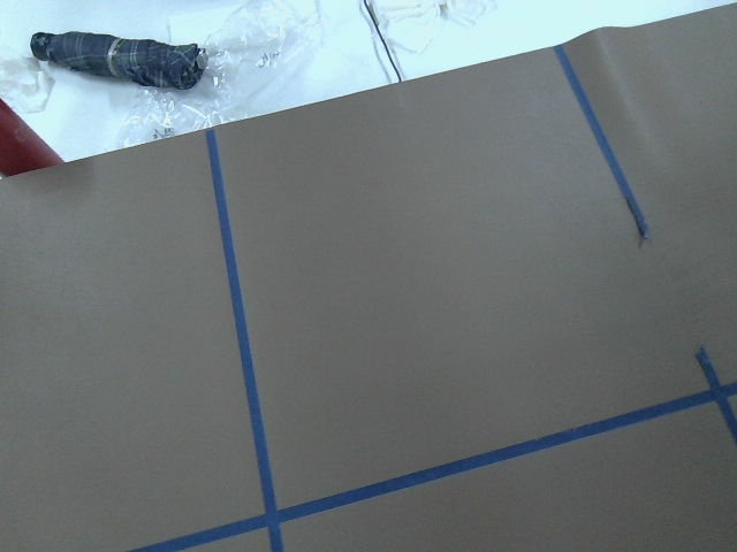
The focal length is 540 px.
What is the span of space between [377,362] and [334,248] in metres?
0.12

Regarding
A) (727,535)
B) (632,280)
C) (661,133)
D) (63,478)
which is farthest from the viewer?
(661,133)

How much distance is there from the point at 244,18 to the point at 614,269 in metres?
0.58

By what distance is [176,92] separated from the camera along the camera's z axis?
69.1cm

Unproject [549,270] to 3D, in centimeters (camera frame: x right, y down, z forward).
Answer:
(16.4, -0.8, 48.5)

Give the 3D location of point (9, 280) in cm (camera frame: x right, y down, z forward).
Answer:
(-33.9, 0.1, 50.4)

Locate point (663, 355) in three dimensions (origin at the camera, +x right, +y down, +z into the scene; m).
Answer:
(0.250, 0.065, 0.454)

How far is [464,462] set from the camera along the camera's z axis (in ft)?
1.42

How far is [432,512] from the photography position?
42.0cm

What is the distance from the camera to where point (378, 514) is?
42.1 centimetres

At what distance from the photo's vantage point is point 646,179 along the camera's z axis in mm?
505

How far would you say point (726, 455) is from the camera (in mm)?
425

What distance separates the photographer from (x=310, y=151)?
1.764 ft

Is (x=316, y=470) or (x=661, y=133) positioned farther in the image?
(x=661, y=133)

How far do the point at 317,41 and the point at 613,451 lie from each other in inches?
23.64

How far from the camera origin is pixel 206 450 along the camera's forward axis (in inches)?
17.54

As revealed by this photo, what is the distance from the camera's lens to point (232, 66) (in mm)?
703

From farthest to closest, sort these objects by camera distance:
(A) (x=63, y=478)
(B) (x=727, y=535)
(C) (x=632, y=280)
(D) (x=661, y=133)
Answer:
(D) (x=661, y=133) → (C) (x=632, y=280) → (A) (x=63, y=478) → (B) (x=727, y=535)

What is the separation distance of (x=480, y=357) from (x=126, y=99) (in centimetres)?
55.6

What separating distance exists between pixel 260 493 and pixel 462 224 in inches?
11.58

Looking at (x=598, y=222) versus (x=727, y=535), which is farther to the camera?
(x=598, y=222)

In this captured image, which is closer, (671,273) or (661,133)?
(671,273)

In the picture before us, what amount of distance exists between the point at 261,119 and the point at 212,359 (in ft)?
0.82
